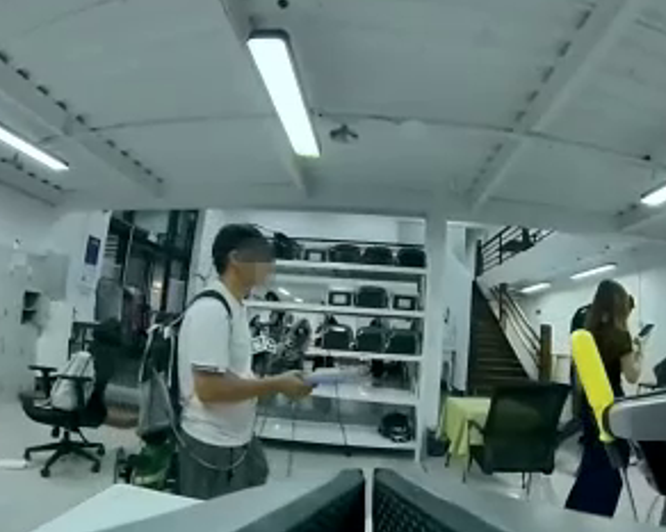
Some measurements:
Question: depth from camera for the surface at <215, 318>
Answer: 1.11 m.

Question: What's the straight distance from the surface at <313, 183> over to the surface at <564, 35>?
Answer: Around 2.91 m.

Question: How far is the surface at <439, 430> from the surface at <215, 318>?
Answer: ~2.94 m

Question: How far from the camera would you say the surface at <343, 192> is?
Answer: The depth is 3.96 m.

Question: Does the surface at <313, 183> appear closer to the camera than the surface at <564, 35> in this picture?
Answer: no

